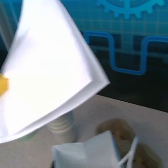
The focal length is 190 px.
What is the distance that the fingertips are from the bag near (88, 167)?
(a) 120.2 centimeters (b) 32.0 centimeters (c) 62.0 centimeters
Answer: (b)
